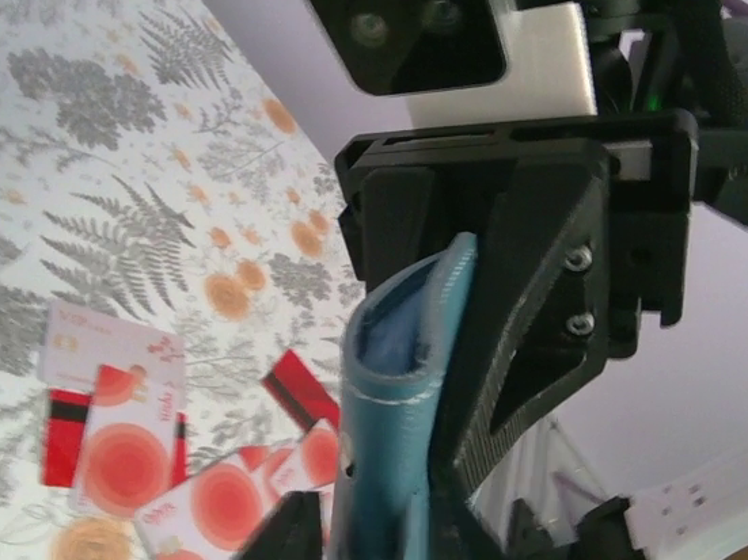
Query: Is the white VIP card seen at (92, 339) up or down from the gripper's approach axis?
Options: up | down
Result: down
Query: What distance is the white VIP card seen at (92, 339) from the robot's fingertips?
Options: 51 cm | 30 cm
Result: 30 cm
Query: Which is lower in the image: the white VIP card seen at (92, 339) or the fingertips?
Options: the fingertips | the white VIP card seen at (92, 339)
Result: the fingertips
